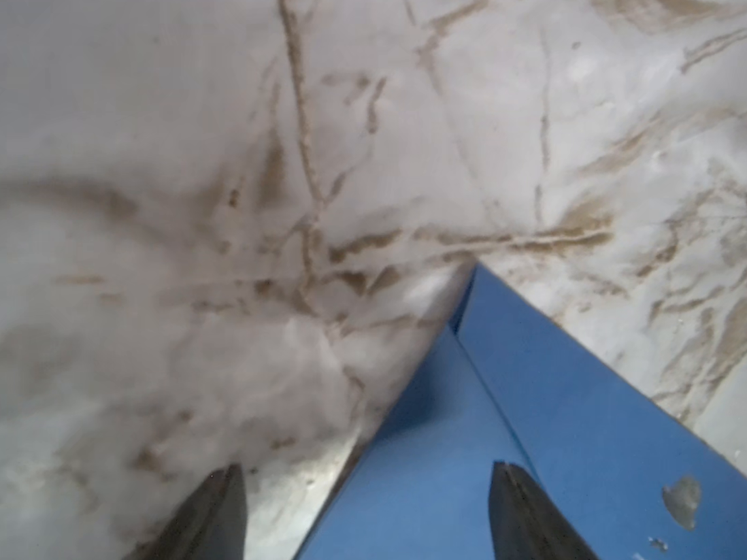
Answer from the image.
What's the straight-line gap from fingertip to the navy envelope?
[A] 4 centimeters [B] 2 centimeters
A
